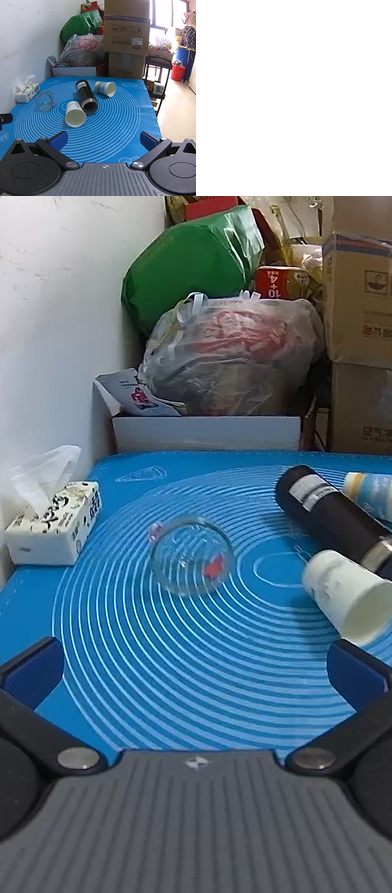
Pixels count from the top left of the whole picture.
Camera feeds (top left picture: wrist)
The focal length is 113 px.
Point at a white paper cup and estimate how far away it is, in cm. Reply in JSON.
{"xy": [74, 114], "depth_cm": 34.4}
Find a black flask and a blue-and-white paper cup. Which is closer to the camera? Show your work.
Black flask: at (86, 96), depth ≈ 40.6 cm
Blue-and-white paper cup: at (106, 88), depth ≈ 48.8 cm
Comparison: 40.6 < 48.8
Answer: black flask
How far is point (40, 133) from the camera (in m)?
0.33
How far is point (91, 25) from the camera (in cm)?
77.0
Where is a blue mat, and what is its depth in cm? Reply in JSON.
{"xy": [113, 128], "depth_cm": 36.2}
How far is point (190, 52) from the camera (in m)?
1.57
